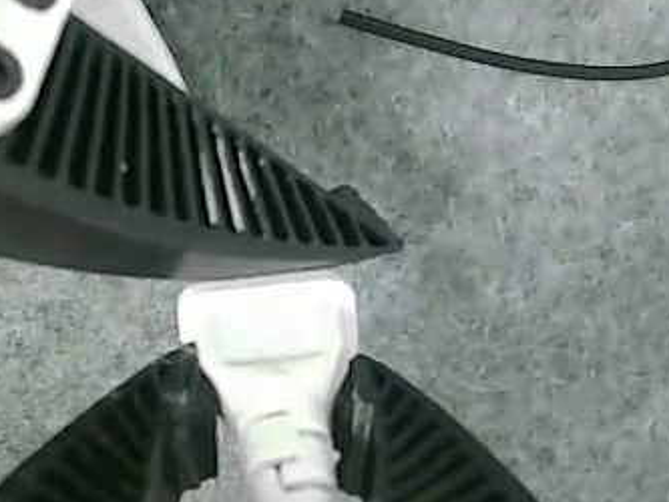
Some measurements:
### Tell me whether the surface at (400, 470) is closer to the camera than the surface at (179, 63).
yes

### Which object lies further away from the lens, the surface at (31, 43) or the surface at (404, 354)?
the surface at (404, 354)

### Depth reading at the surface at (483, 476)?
about 10.2cm

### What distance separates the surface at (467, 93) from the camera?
about 21.4cm

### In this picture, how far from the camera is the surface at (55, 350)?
about 21.4cm

